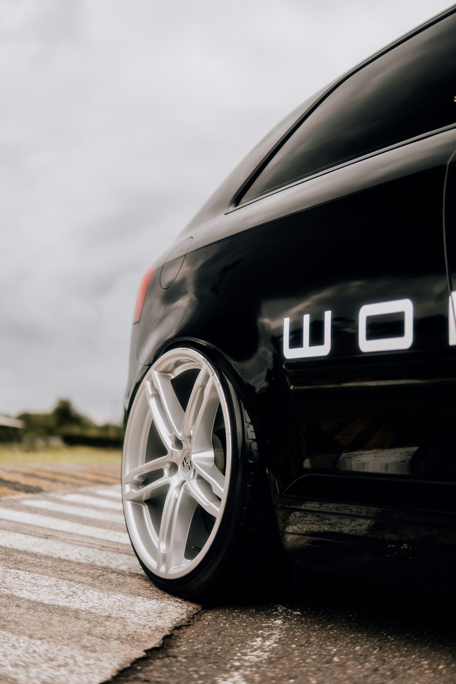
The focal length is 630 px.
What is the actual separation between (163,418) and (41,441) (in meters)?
13.9

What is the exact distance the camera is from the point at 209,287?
211cm

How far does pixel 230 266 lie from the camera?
2.05 metres

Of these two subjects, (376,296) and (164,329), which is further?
(164,329)

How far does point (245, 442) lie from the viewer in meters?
1.85

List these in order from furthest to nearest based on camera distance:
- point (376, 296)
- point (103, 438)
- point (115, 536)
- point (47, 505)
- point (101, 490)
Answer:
1. point (103, 438)
2. point (101, 490)
3. point (47, 505)
4. point (115, 536)
5. point (376, 296)

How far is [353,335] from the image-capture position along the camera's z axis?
1.60 meters

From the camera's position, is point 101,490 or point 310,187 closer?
point 310,187

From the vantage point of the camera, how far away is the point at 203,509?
2.10 metres

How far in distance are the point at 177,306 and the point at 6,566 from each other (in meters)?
1.13

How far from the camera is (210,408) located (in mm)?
2068

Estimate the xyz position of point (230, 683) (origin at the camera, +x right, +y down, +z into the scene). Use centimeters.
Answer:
(0, 73, 135)

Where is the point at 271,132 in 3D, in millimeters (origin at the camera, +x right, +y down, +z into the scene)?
(173, -838, 2523)

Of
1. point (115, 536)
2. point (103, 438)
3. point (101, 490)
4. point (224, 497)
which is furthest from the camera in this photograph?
point (103, 438)

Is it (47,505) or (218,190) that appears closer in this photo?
(218,190)

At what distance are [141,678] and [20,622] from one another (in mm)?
461

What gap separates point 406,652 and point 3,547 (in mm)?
1746

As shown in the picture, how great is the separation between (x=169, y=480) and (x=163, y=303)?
2.16 ft

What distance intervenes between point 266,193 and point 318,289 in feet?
2.02

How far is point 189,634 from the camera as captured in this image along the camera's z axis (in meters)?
1.68

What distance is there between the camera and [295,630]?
174 cm

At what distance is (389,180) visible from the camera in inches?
64.6

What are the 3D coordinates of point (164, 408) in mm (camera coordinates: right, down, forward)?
(-226, 239, 2248)
